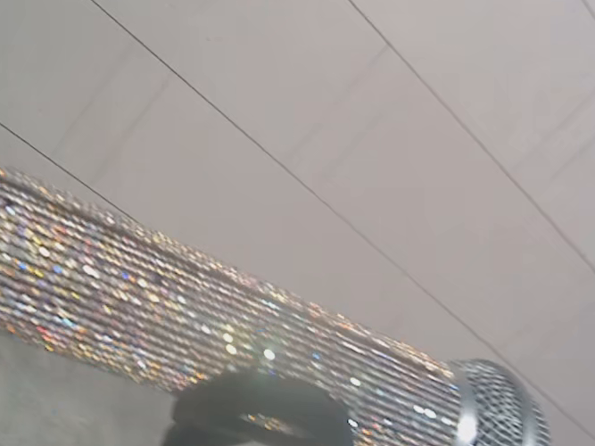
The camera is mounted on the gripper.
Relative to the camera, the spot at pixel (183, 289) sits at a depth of 180 mm.
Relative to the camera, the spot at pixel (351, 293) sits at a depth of 596 mm.
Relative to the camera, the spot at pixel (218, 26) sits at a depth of 485 mm.
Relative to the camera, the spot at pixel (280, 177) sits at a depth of 542 mm.
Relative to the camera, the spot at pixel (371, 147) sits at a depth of 541 mm.
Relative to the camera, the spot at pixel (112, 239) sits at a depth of 172 mm.
